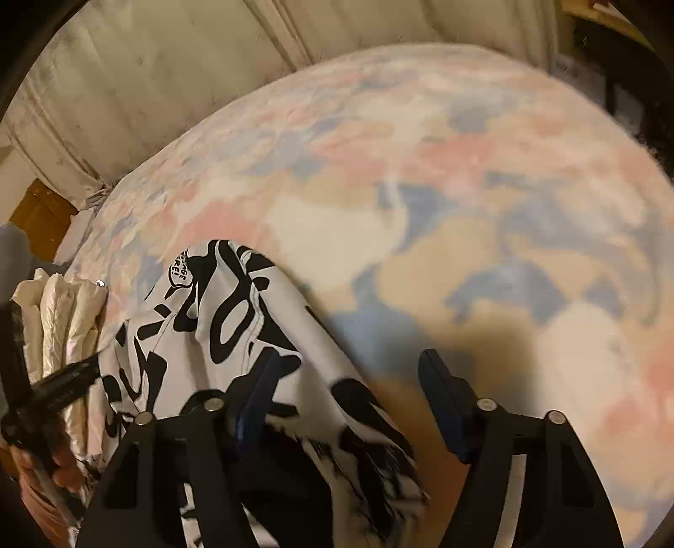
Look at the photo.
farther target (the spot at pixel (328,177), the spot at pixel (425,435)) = The spot at pixel (328,177)
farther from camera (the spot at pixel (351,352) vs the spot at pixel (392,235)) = The spot at pixel (392,235)
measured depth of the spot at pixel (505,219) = 17.3cm
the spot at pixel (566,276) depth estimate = 13.8cm
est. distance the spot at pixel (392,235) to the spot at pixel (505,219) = 9.4cm
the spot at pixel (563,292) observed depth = 13.5cm
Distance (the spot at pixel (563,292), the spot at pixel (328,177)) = 23.7cm
